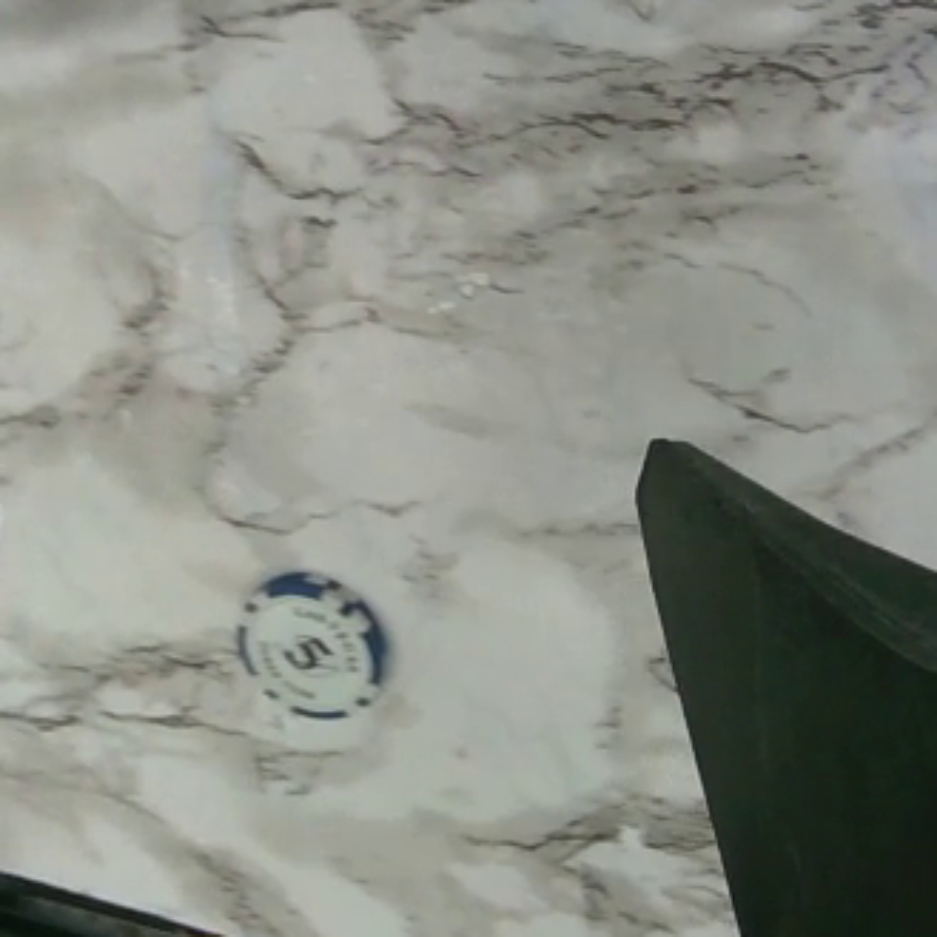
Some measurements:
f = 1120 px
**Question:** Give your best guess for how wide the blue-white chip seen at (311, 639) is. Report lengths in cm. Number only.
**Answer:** 4.3

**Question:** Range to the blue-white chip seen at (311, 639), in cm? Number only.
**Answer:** 28.7

